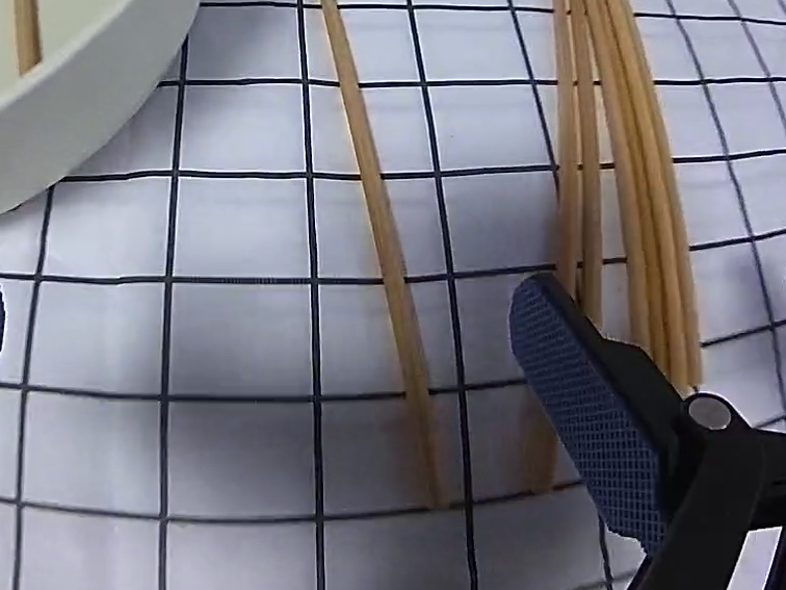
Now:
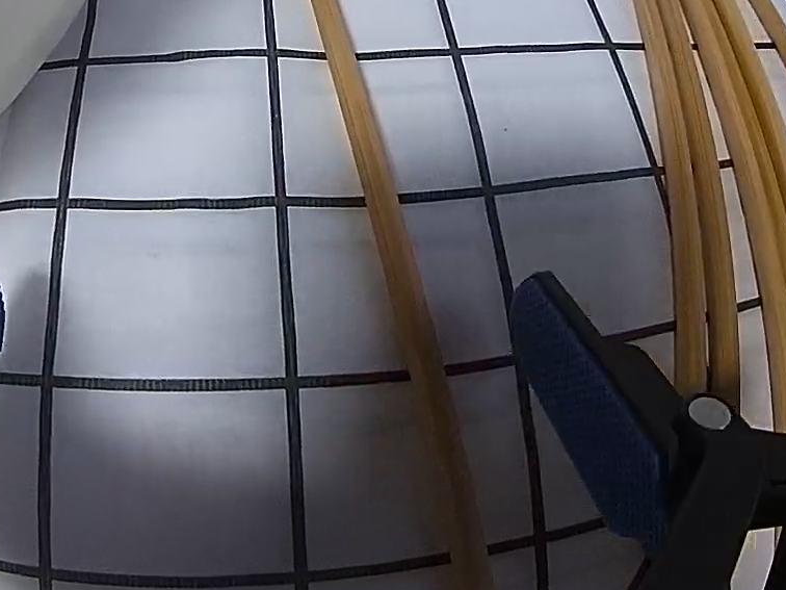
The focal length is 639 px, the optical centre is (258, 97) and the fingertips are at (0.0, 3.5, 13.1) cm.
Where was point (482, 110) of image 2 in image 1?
[438, 125]
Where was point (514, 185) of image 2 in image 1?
[455, 171]
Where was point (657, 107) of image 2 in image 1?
[561, 125]
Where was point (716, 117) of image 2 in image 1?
[606, 132]
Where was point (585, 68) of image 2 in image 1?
[513, 97]
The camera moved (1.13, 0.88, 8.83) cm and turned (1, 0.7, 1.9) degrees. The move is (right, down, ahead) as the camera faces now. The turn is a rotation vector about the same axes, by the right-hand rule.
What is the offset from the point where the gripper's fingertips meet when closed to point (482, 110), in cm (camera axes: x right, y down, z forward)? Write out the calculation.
Match in image 1: (438, 125)
Lens distortion: small
With the camera's turn undone = (438, 125) rotated by (-1, -0.7, -1.9) degrees = (431, 130)
Shift in x = 431 - 482 = -51 px
Pixels from centre = 431 - 258 = 173 px
Depth = (focal length · move right - pixels from centre · move ahead) / shift = (639 · 1.13 - 173 · 8.83) / (-51) = (722.07 - 1527.59) / (-51) = -805.52 / (-51) = 15.8 cm
Right of the camera ≈ 5.8 cm
Down from the camera ≈ 0.4 cm
From the fingertips = (right, down, depth) - fingertips = (5.8, 0.4, 15.8) - (0.0, 3.5, 13.1) = (5.8, -3.1, 2.7) cm
Between the fingers? no
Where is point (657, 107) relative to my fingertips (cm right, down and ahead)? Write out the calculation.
Match in image 1: (561, 125)
Lens distortion: too large to triangulate
Estimated depth ≈ 14.6 cm
Right of the camera ≈ 10.6 cm
Down from the camera ≈ 0.3 cm
From the fingertips = (right, down, depth) - fingertips = (10.6, 0.3, 14.6) - (0.0, 3.5, 13.1) = (10.6, -3.2, 1.5) cm
Between the fingers? no
